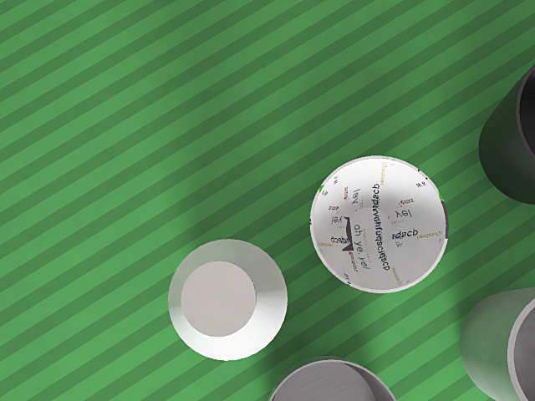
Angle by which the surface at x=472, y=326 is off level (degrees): 87
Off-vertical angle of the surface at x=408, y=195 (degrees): 36
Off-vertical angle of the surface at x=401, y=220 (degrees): 41
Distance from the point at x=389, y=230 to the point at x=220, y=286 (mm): 182
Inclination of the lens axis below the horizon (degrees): 80
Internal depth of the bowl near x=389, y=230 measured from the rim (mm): 36
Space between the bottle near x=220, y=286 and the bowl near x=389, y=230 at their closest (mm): 27
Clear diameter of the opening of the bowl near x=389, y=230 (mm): 81
